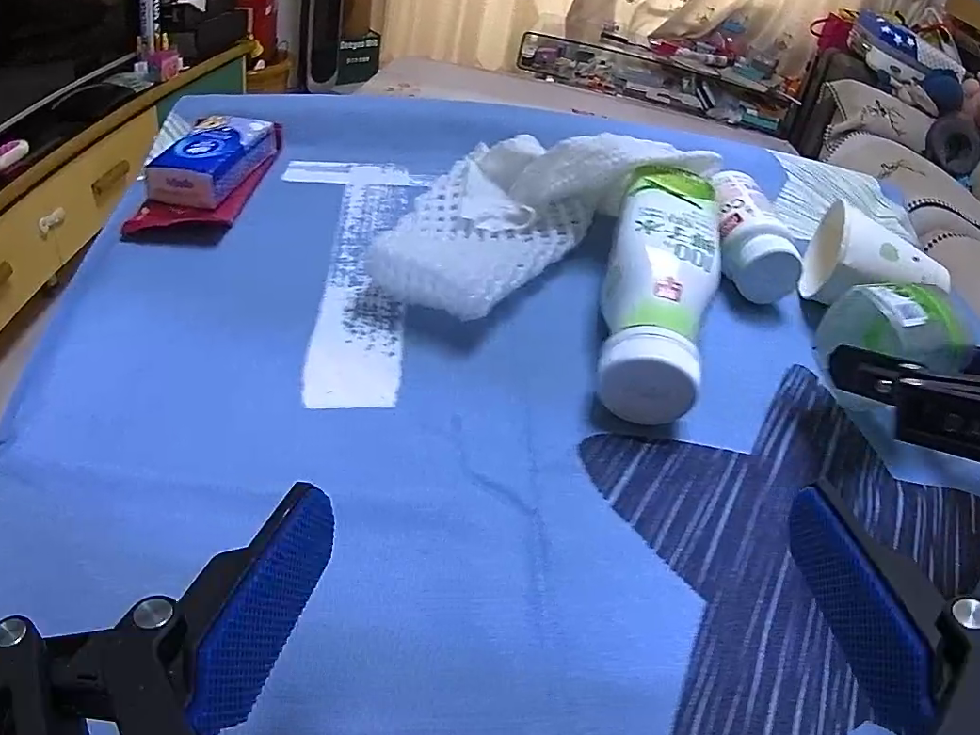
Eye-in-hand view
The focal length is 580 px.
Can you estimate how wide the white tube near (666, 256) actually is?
1.9 inches
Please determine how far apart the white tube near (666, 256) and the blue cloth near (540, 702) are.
7.3 inches
